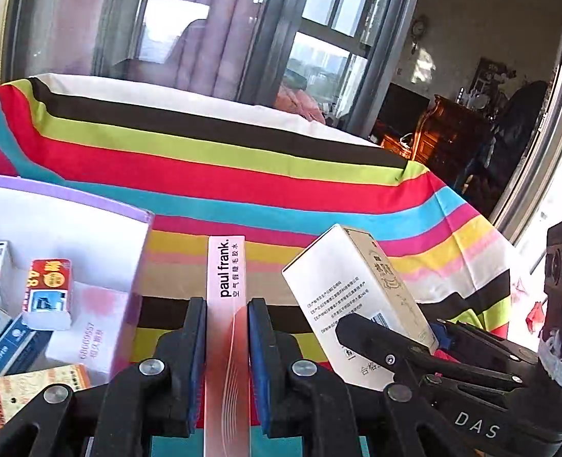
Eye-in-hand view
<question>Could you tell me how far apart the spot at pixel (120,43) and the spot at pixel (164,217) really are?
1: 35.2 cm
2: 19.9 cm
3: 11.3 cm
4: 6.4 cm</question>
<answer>1</answer>
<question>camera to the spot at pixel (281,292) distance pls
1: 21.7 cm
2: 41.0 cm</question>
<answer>2</answer>
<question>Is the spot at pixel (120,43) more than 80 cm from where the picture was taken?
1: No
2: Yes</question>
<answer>1</answer>
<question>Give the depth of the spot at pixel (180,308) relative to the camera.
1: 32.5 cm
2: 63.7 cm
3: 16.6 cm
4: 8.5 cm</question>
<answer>1</answer>
